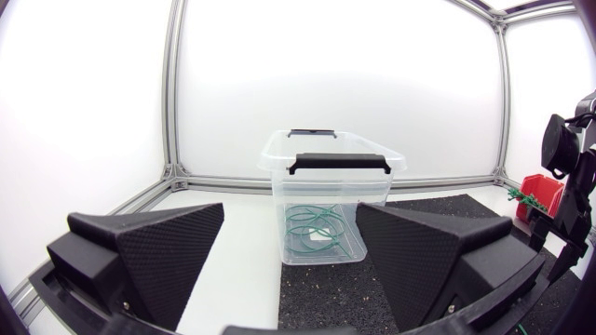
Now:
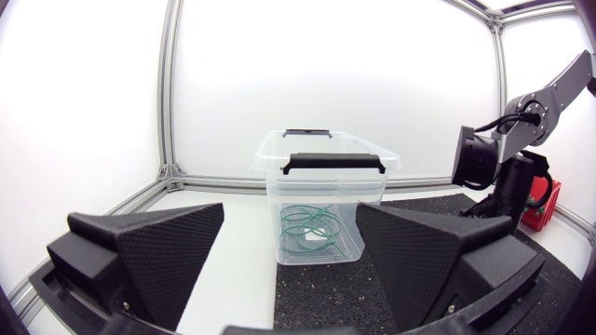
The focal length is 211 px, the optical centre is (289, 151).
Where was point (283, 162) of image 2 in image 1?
[289, 162]
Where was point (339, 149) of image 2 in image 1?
[344, 149]
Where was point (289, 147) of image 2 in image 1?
[294, 147]
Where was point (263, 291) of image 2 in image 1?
[267, 291]
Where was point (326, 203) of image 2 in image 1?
[331, 203]
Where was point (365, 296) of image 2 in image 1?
[369, 296]
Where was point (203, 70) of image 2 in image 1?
[208, 70]
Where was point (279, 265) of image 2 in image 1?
[284, 265]
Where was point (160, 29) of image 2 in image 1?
[164, 29]
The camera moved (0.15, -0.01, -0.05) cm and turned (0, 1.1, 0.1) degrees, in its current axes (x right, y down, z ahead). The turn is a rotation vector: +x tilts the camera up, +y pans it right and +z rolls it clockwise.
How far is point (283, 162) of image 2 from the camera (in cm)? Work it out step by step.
Same point in image 1: (289, 162)
Lens distortion: small
With the camera's turn undone = (289, 162) rotated by (0, -1.1, -0.1) degrees = (285, 162)
Parallax in x = 285 - 283 = 2 px, too small to triangulate
Depth ≈ 23.0 cm
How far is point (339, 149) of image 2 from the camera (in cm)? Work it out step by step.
Same point in image 1: (344, 149)
Lens distortion: small
With the camera's turn undone = (344, 149) rotated by (0, -1.1, -0.1) degrees = (340, 149)
Parallax in x = 340 - 339 = 1 px, too small to triangulate
Depth ≈ 49.7 cm
